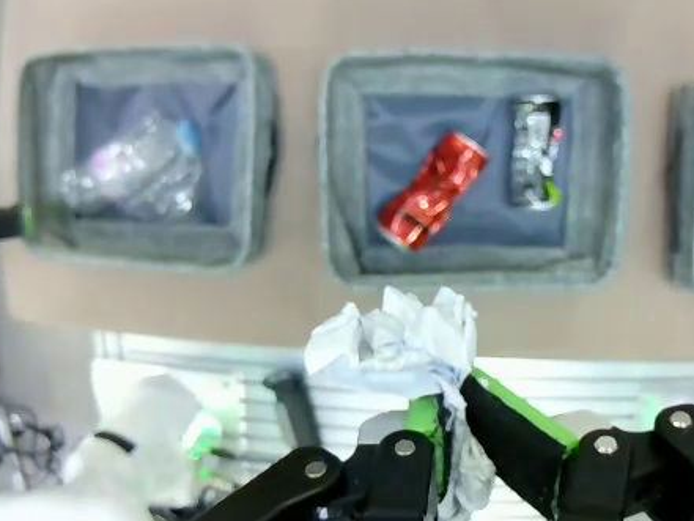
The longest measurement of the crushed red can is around 12.4 centimetres.
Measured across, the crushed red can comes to 4.5 centimetres.
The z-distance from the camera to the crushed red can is 56.1 centimetres.
